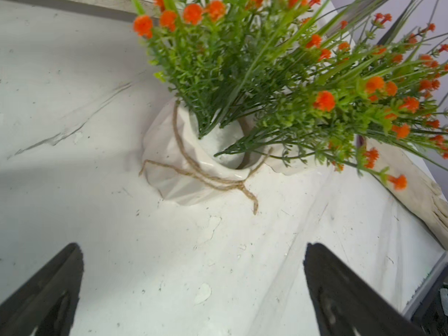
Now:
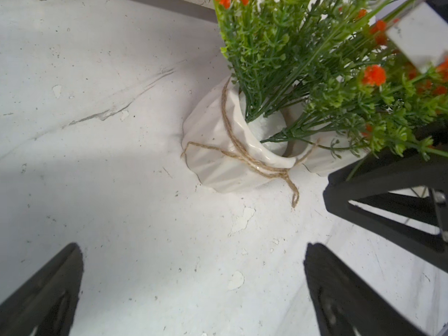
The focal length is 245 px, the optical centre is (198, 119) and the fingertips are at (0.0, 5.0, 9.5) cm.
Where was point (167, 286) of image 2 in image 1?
[130, 310]
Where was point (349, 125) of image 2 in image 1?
[295, 138]
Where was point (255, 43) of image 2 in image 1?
[192, 65]
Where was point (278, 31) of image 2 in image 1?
[212, 53]
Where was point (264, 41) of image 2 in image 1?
[197, 65]
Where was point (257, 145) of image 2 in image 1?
[209, 161]
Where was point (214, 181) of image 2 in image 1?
[175, 195]
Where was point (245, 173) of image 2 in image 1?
[202, 188]
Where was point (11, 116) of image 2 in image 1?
out of view
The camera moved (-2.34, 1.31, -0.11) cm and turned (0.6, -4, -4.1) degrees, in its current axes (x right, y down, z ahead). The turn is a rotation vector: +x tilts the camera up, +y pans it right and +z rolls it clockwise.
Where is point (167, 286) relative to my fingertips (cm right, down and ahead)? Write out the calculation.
Same point in image 1: (130, 310)
Lens distortion: small
Without the rotation = (130, 310) rotated by (-0.6, 4, 4.1) degrees = (134, 306)
Parallax in x = 134 - 167 = -33 px
Pixels from centre = 134 - 198 = -64 px
Depth = (focal length · move right - pixels from centre · move ahead) / parallax = (245 · (-2.34) - (-64) · (-0.11)) / (-33) = (-573.3 - 7.04) / (-33) = -580.34 / (-33) = 17.6 cm
Right of the camera ≈ -2.2 cm
Down from the camera ≈ 11.3 cm
From the fingertips = (right, down, depth) - fingertips = (-2.2, 11.3, 17.6) - (0.0, 5.0, 9.5) = (-2.2, 6.3, 8.1) cm
Between the fingers? no
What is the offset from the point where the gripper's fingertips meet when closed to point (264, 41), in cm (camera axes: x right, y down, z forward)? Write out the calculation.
Same point in image 1: (197, 65)
Lens distortion: small
Without the rotation = (197, 65) rotated by (-0.6, 4, 4.1) degrees = (218, 68)
Parallax in x = 218 - 264 = -46 px
Pixels from centre = 218 - 198 = 20 px
Depth = (focal length · move right - pixels from centre · move ahead) / parallax = (245 · (-2.34) - 20 · (-0.11)) / (-46) = (-573.3 - (-2.2)) / (-46) = -571.1 / (-46) = 12.4 cm
Right of the camera ≈ 3.3 cm
Down from the camera ≈ -3.7 cm
From the fingertips = (right, down, depth) - fingertips = (3.3, -3.7, 12.4) - (0.0, 5.0, 9.5) = (3.3, -8.7, 2.9) cm
Between the fingers? no
